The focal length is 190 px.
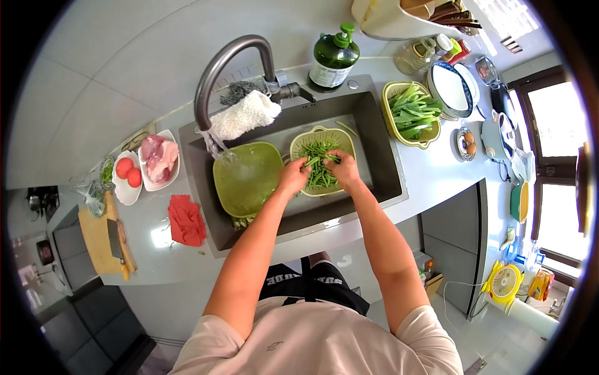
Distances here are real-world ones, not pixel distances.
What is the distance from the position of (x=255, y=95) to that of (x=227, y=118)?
8.1 cm

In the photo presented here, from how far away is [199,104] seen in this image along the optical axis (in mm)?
225

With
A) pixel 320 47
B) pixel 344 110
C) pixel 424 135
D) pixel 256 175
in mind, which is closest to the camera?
pixel 320 47

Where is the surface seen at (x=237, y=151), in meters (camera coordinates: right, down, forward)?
(-0.215, -0.135, 0.644)

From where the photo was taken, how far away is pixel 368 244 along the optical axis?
16.49 inches

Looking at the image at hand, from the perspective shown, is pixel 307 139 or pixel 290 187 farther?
pixel 307 139

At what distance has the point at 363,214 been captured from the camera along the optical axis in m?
0.440

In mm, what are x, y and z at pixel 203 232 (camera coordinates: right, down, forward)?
(-295, 135, 535)

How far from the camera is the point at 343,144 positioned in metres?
0.713

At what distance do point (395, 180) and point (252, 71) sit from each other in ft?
1.773

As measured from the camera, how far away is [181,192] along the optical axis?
0.527 meters

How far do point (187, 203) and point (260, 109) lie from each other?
1.214 feet

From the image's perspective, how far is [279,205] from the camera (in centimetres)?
44.3

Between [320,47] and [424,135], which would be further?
[424,135]

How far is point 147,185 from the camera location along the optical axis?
0.463 meters

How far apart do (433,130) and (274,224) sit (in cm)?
57.5

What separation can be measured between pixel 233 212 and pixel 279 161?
243 millimetres

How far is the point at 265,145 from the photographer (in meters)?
0.647

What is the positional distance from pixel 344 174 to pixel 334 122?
13.48 inches

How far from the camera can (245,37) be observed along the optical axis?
0.206 metres

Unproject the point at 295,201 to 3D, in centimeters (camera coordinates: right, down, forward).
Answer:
(-1.2, 4.6, 74.8)

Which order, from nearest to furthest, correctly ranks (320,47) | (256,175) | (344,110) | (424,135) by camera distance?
1. (320,47)
2. (424,135)
3. (256,175)
4. (344,110)
